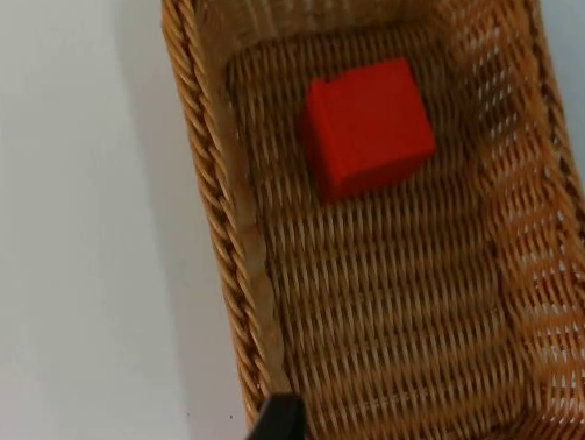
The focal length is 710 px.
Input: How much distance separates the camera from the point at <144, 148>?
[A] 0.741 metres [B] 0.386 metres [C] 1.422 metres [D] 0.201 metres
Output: B
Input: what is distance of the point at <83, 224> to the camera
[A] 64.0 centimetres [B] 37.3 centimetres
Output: B
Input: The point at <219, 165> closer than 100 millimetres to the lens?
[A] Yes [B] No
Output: B
